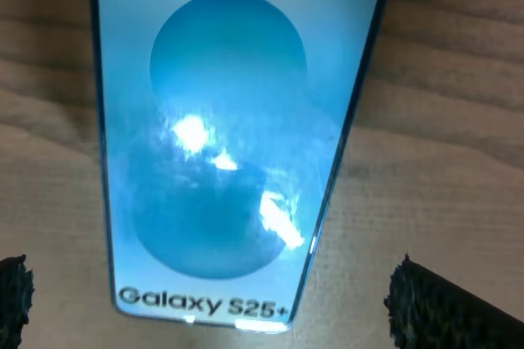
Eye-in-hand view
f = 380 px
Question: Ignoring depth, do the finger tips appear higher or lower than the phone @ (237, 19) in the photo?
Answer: lower

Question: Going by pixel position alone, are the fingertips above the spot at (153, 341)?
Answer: yes

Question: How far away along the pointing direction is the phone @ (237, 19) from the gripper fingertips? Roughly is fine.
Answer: around 1 in

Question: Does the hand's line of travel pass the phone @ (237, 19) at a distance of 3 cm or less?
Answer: no

